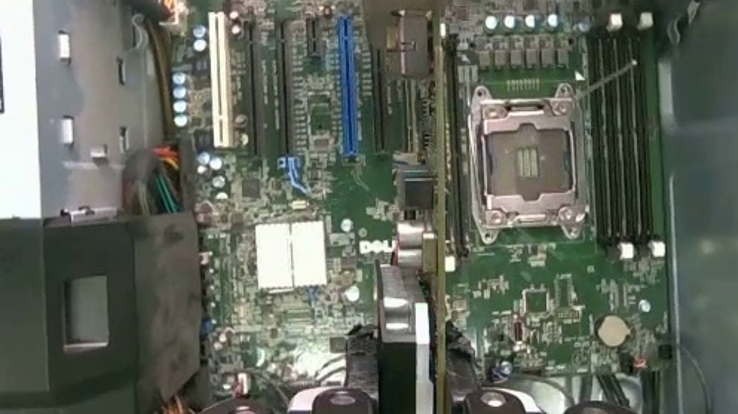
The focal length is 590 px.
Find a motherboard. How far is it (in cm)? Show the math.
Location: (302, 125)
Edges: (197, 167), (656, 133)
Apparent size = √((656 − 197)² + (167 − 133)²) = 460 px
Physical size ≈ 30.2 cm
Depth = focal length × physical size / apparent size = 590 × 30.2 / 460 = 38.7 cm
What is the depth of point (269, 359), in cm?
38.2
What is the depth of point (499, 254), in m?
0.39
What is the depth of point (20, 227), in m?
0.24
